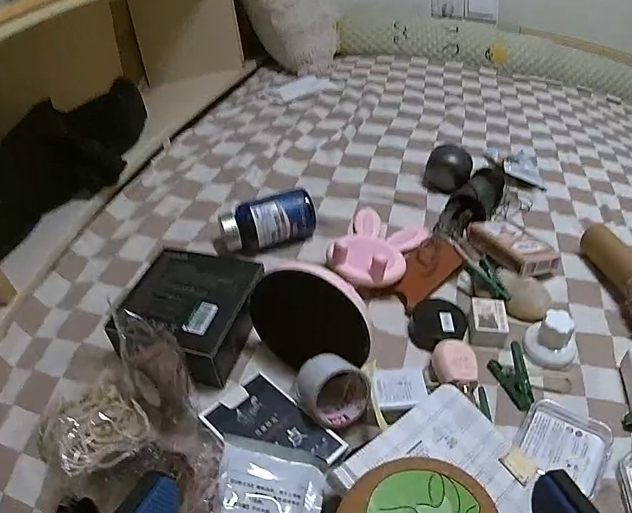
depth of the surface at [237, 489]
8.4 inches
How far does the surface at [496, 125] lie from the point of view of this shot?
26.0 inches
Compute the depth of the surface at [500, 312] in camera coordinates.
13.4 inches
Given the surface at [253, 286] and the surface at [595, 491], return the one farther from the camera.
The surface at [253, 286]
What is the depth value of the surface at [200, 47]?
32.7 inches
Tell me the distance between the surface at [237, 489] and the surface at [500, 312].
10.1 inches
